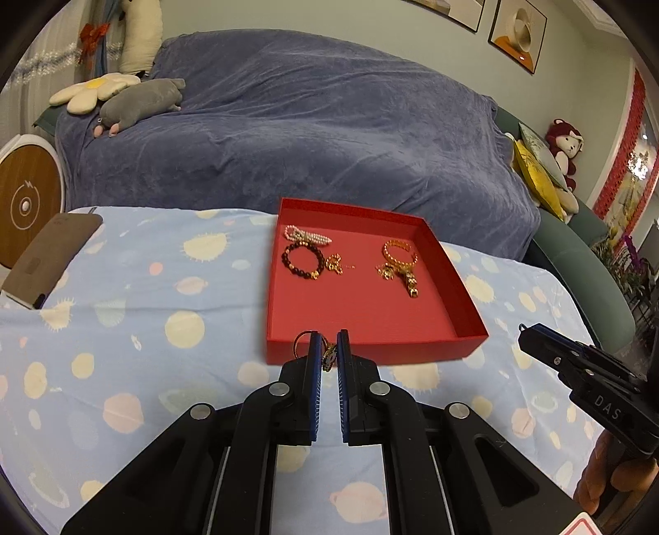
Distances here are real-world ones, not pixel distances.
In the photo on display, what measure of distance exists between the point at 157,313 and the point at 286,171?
638mm

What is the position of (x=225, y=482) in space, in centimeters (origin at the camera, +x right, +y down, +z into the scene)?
(-2.4, 4.7, 4.1)

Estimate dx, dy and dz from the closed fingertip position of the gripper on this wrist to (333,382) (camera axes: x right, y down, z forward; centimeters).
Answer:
(0.2, 6.7, 10.2)

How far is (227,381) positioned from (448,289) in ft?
0.987

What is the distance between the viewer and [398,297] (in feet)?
1.105

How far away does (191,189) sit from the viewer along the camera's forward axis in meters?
0.733

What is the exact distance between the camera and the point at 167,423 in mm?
161

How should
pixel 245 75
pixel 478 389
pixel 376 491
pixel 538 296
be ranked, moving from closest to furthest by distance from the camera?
pixel 376 491, pixel 478 389, pixel 538 296, pixel 245 75

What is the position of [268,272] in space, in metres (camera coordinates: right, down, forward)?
(-0.079, -0.005, 0.317)

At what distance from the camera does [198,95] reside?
0.901 m

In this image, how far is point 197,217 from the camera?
1.169 feet

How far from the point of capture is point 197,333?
0.234m

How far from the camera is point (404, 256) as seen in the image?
1.323ft

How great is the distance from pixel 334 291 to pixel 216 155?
0.660m

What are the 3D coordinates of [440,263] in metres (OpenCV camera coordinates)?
(0.163, -0.020, 0.358)

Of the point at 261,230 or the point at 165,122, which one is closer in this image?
the point at 261,230

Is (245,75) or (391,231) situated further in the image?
(245,75)

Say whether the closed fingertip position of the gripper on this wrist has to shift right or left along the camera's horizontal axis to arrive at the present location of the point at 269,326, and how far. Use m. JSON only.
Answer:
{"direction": "left", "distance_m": 0.051}

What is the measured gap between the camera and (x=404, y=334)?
0.293 meters

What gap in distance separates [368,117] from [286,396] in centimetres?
119.8

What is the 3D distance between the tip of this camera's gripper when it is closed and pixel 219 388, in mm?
141

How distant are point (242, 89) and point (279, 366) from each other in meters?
1.197

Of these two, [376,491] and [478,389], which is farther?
[478,389]

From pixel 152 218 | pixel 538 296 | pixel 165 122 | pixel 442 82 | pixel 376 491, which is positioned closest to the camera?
pixel 376 491

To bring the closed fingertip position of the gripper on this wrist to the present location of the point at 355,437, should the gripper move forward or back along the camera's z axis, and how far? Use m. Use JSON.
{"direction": "back", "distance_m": 0.064}

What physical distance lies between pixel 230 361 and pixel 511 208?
1211 millimetres

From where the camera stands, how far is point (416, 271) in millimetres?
382
